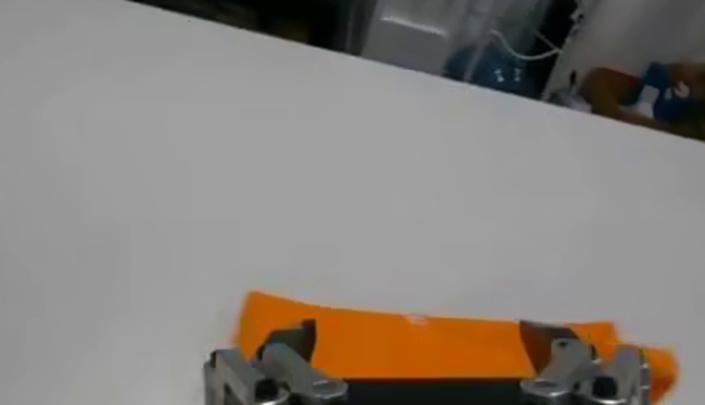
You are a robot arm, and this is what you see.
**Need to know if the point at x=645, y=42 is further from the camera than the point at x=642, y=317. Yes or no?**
yes

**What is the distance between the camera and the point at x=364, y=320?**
~12.7 inches

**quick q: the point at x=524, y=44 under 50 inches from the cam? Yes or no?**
no

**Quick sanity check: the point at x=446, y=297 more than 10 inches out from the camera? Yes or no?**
yes

